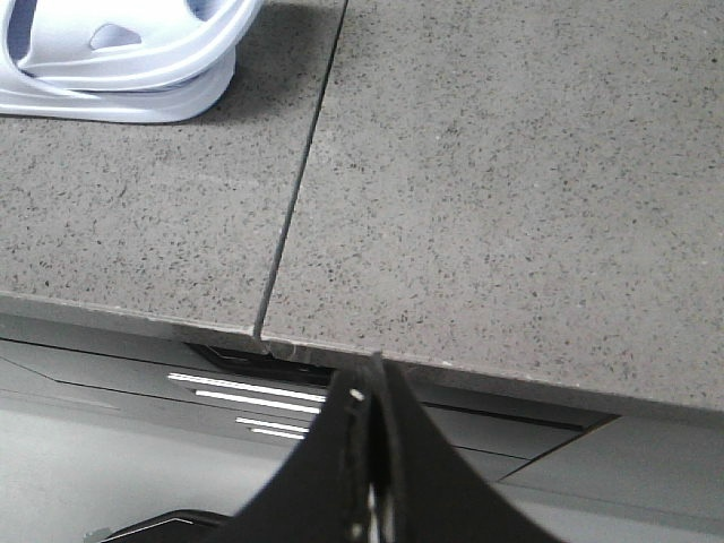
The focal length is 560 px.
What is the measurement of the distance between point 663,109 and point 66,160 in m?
0.364

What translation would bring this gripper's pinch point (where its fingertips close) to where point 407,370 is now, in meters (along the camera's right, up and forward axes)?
(0.022, -0.026, 0.169)

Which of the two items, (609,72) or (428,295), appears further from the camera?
(609,72)

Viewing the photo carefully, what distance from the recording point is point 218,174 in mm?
335

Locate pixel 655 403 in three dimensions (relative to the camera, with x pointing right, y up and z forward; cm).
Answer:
(14.0, -6.8, 26.4)

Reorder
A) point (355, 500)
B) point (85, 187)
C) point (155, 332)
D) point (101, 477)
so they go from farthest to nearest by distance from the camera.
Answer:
point (101, 477), point (85, 187), point (155, 332), point (355, 500)

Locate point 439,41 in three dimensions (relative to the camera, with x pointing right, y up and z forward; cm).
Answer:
(5.3, 14.3, 36.9)

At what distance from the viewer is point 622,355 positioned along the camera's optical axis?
0.271 m

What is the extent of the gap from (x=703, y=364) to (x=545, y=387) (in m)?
0.073

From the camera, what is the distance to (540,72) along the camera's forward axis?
35.1 centimetres

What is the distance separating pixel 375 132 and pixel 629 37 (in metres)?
0.176

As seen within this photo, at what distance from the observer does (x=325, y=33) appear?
38.0 cm

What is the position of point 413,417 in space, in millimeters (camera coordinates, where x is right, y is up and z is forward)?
(9, -26, 90)

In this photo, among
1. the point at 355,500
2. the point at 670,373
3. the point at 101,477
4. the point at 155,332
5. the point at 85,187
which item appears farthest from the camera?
the point at 101,477

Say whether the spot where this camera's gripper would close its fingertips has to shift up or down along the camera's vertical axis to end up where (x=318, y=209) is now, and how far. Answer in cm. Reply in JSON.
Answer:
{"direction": "up", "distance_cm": 6.0}

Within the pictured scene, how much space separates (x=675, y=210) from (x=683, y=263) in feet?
0.102

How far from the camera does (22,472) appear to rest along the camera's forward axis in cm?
100.2

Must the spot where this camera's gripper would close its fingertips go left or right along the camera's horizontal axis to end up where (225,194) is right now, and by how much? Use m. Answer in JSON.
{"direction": "left", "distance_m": 0.081}

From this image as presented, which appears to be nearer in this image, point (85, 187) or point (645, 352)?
point (645, 352)

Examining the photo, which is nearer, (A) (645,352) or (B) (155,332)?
(A) (645,352)

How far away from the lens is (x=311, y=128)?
0.346 m

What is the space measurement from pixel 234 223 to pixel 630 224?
21.8 centimetres

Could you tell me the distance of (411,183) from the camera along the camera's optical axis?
32.3 cm

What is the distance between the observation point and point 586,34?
1.190ft

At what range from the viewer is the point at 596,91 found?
342 mm

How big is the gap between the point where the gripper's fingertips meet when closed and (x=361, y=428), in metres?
0.029

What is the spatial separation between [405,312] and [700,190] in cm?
17.6
